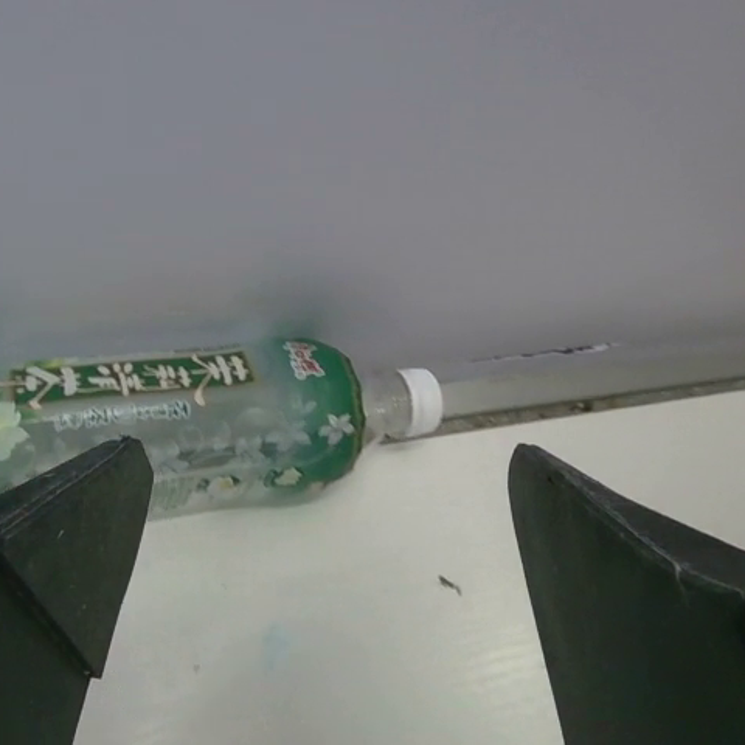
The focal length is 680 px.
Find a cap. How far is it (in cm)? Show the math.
Location: (422, 384)
Edge pixels: (419, 367), (424, 434)
Span in pixels = sqrt((424 - 419)^2 + (434 - 367)^2) = 67 px
Real span: about 3.0 cm
Depth = focal length * real span / span in pixels = 680 * 3.0 / 67 = 30.4 cm
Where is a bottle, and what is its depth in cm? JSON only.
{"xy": [253, 418], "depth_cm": 25.2}
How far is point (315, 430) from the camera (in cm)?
26.0
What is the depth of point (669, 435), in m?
0.396
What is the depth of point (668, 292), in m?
0.377
